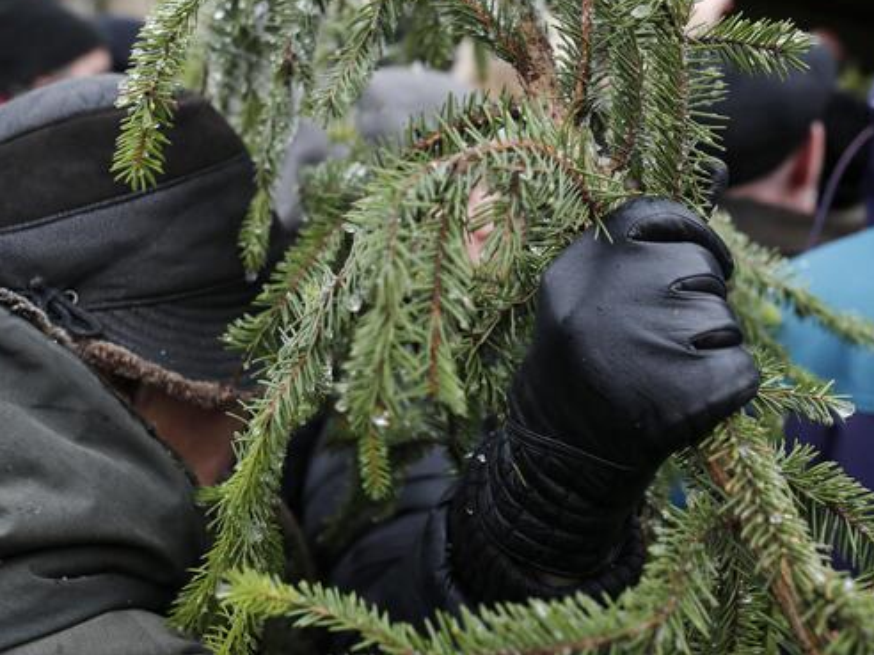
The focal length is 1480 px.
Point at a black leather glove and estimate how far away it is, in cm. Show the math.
Location: (603, 405)
Endpoints: (503, 597), (699, 217)
Span in the image = √((699 − 503)² + (597 − 217)²) = 428 px
True span ≈ 17.8 cm
Depth = focal length × true span / span in the image = 1480 × 17.8 / 428 = 61.6 cm
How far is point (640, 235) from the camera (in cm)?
61.6
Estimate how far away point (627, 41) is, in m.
0.621
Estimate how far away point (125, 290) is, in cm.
75.8
